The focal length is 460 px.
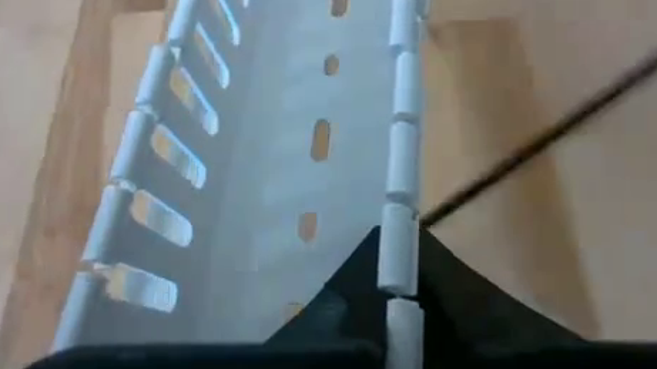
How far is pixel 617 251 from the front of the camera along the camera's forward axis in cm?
18.9

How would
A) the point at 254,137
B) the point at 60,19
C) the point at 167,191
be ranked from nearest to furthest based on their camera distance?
the point at 167,191 < the point at 254,137 < the point at 60,19

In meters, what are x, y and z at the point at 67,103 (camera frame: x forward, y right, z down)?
(0.234, -0.129, -0.041)

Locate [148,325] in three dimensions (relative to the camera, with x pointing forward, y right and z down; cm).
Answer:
(12.3, -4.6, 3.6)

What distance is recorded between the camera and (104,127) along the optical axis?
0.228 meters

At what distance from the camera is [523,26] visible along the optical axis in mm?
232

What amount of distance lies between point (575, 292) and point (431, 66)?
0.123m

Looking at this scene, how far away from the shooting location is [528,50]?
22.7 cm

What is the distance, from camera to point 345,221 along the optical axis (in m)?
0.144

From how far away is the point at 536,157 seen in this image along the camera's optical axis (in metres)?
0.206

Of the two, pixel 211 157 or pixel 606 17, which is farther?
pixel 606 17

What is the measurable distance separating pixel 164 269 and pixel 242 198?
0.035 meters

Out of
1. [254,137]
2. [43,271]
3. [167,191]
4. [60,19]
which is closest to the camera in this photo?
[167,191]

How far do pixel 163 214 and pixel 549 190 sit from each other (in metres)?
0.160

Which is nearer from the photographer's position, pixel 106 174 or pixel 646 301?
pixel 646 301

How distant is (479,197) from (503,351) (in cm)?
15.7

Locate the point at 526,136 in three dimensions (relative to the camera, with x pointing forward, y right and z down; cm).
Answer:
(21.0, 9.3, -2.3)

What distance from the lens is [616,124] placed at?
209mm

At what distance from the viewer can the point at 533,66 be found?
0.223 m

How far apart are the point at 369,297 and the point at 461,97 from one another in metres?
0.170

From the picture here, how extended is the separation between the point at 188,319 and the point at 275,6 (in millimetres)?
124

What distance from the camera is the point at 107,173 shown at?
0.218 meters

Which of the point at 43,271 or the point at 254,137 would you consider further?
the point at 43,271
